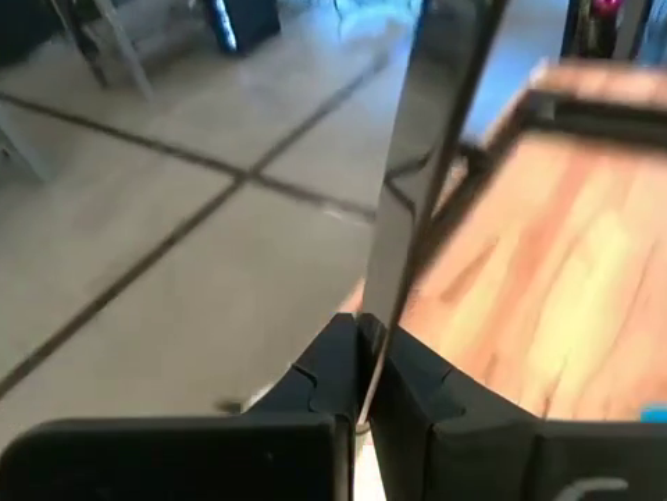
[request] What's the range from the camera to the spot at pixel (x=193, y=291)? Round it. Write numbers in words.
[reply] one hundred seventy-three centimetres
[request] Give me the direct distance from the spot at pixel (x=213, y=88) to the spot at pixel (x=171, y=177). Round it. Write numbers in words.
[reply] ninety-nine centimetres
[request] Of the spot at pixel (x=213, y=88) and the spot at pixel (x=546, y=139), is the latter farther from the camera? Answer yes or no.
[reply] no
